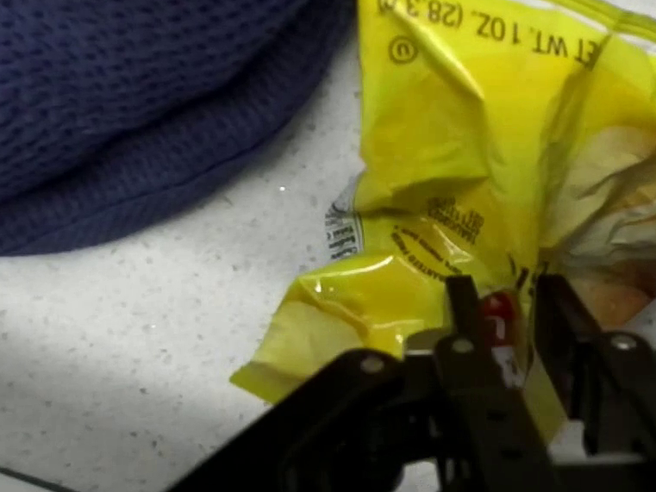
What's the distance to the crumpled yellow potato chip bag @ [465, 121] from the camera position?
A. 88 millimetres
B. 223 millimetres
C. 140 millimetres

C.

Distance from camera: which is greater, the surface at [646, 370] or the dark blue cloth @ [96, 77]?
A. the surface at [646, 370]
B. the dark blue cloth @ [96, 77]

B.

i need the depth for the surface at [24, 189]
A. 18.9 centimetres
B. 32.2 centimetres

A.

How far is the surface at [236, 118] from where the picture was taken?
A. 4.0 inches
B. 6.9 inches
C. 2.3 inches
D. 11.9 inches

B.

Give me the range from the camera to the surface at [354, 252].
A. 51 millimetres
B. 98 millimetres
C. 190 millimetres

C.

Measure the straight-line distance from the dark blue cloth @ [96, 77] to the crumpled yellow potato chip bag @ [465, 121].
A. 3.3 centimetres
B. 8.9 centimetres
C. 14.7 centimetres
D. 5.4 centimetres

B.

